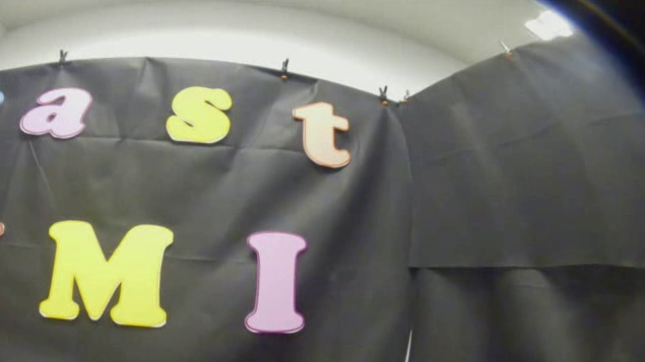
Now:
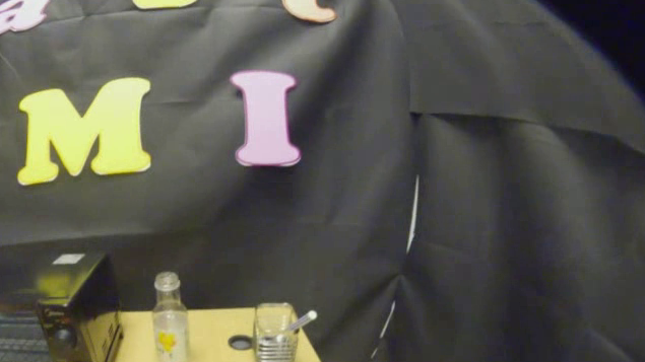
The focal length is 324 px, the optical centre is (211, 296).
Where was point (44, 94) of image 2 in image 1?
[73, 225]
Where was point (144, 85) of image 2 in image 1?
[168, 236]
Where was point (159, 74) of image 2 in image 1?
[183, 225]
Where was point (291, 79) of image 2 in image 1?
[302, 241]
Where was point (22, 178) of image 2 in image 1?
[44, 310]
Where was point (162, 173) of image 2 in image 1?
[175, 332]
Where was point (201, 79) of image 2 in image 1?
[221, 235]
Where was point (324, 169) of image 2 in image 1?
[325, 331]
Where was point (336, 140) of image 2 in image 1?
[339, 301]
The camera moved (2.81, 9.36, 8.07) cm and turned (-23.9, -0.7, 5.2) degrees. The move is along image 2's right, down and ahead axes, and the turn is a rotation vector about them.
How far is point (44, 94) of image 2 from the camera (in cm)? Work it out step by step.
In image 1: (73, 225)
Lens distortion: too large to triangulate
Depth ≈ 58.2 cm
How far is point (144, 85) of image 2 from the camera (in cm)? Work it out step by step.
In image 1: (168, 236)
Lens distortion: too large to triangulate
Depth ≈ 61.2 cm
